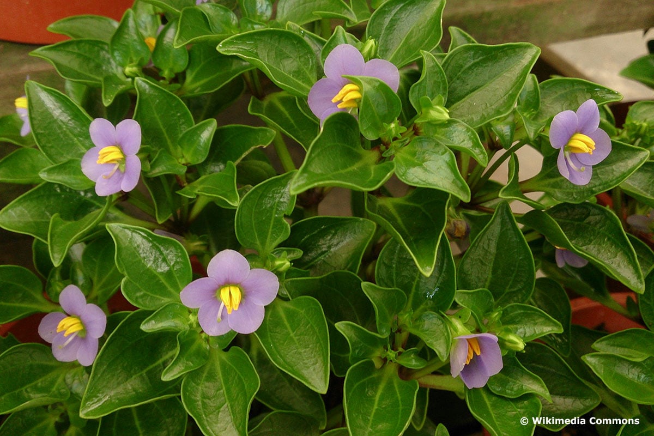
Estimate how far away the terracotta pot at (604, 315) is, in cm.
34.6
